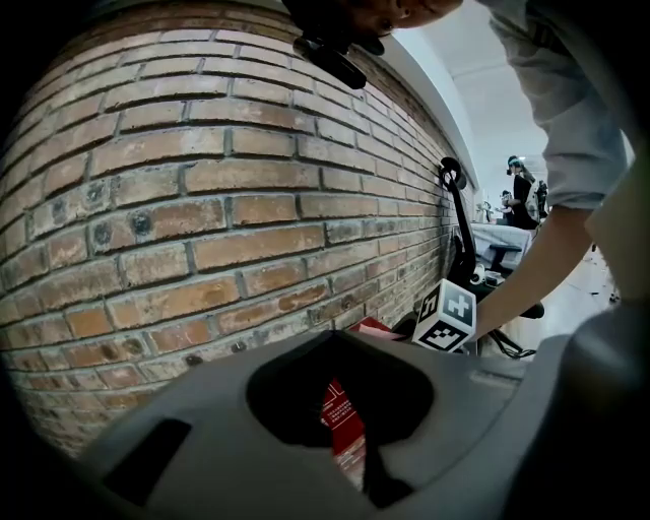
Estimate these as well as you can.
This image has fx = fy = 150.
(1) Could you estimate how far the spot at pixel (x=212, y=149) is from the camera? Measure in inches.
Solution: 6.7 in.
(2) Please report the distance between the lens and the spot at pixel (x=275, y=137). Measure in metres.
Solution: 0.221 m.
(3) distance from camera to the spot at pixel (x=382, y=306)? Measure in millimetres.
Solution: 498 mm.
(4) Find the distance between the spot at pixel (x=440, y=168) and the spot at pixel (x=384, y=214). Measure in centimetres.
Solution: 73.7 cm.
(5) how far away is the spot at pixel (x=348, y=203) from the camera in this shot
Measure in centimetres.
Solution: 34.2 cm.
